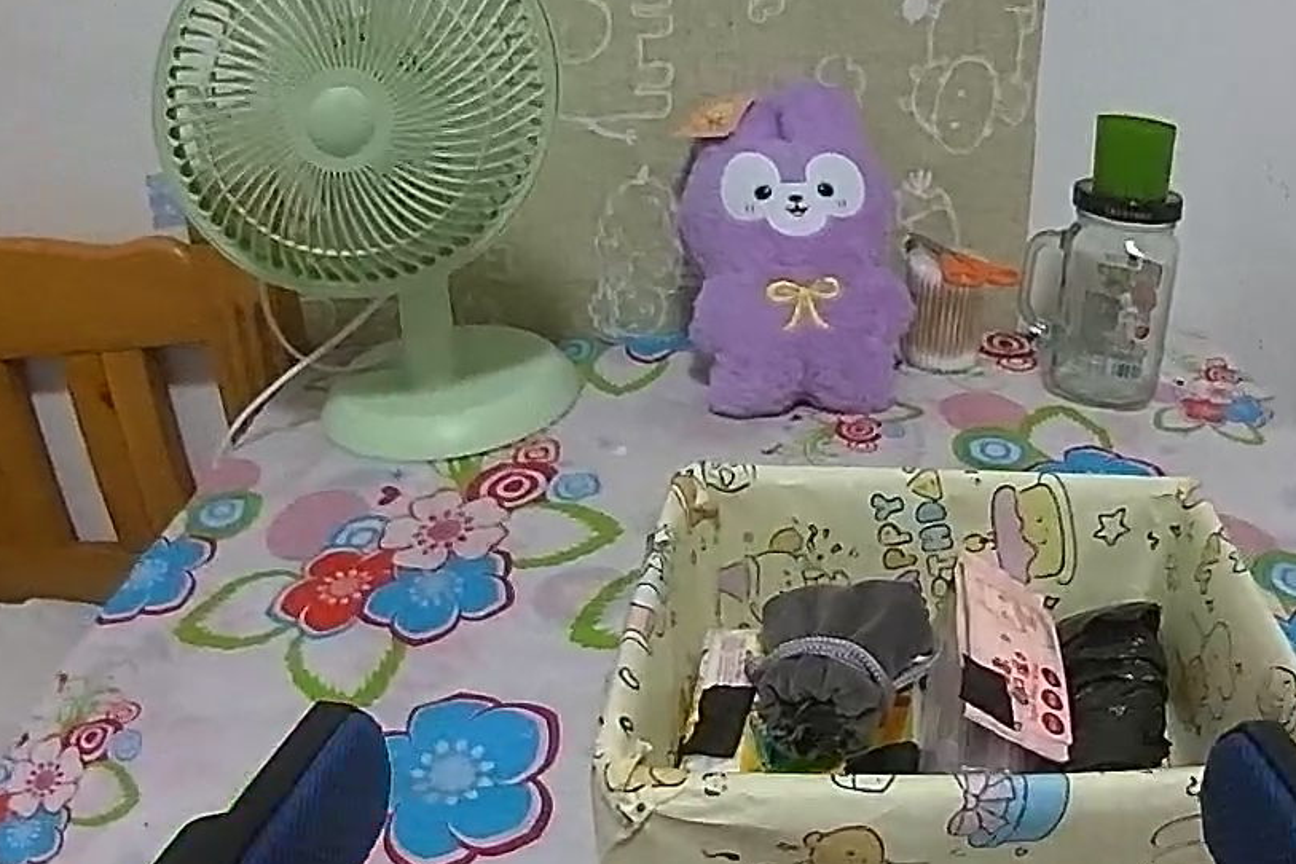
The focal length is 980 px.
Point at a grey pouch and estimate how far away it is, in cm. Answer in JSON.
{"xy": [837, 644], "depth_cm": 29.0}
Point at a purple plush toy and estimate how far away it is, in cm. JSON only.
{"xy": [801, 314], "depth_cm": 59.6}
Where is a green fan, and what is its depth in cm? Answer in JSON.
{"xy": [359, 69], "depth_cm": 41.8}
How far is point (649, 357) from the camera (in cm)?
69.6
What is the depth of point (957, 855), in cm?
22.7
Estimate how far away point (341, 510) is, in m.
0.509
